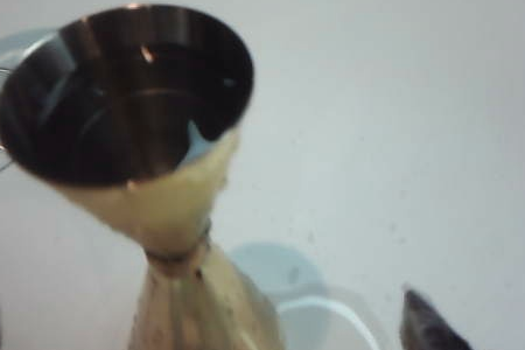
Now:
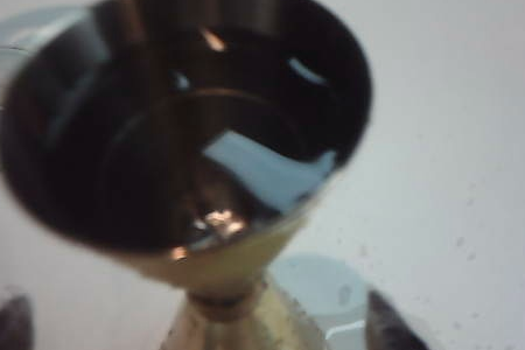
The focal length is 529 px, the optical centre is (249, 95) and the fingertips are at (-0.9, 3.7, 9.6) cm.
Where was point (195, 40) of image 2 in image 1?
[137, 54]
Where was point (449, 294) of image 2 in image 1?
[382, 272]
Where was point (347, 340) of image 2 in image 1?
[296, 314]
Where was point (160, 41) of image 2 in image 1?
[112, 55]
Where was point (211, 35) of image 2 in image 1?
[146, 51]
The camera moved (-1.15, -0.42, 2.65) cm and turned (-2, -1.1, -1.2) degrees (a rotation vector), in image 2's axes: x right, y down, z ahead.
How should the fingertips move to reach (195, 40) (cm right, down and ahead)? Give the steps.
In image 1: (137, 54)
Lens distortion: small
Corrected for the turn = (137, 54) rotated by (2, 1.1, 1.2) degrees = (148, 33)
Shift in x = 148 − 195 = -47 px
Pixels from centre = 148 − 249 = -101 px
Depth = (focal length × move right − pixels from centre × move ahead) ÷ shift = (529 × (-1.15) − (-101) × 2.65) ÷ (-47) = (-608.35 − (-267.65)) ÷ (-47) = -340.7 ÷ (-47) = 7.2 cm
Right of the camera = (x − centre x) × depth ÷ focal length = (195 − 249) × 7.2 ÷ 529 = -0.7 cm
Down from the camera = (y − centre y) × depth ÷ focal length = (40 − 95) × 7.2 ÷ 529 = -0.7 cm
From the fingertips = (right, down, depth) − fingertips = (-0.7, -0.7, 7.2) − (-0.9, 3.7, 9.6) = (0.2, -4.4, -2.4) cm
Between the fingers? no
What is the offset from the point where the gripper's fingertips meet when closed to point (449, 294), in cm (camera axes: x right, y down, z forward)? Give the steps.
In image 1: (382, 272)
Lens distortion: small
Corrected for the turn = (382, 272) rotated by (2, 1.1, 1.2) degrees = (388, 255)
Shift in x = 388 − 449 = -61 px
Pixels from centre = 388 − 249 = 139 px
Depth = (focal length × move right − pixels from centre × move ahead) ÷ shift = (529 × (-1.15) − 139 × 2.65) ÷ (-61) = (-608.35 − 368.35) ÷ (-61) = -976.7 ÷ (-61) = 16.0 cm
Right of the camera = (x − centre x) × depth ÷ focal length = (449 − 249) × 16.0 ÷ 529 = 6.0 cm
Down from the camera = (y − centre y) × depth ÷ focal length = (294 − 95) × 16.0 ÷ 529 = 6.0 cm
From the fingertips = (right, down, depth) − fingertips = (6.0, 6.0, 16.0) − (-0.9, 3.7, 9.6) = (6.9, 2.3, 6.4) cm
Between the fingers? no
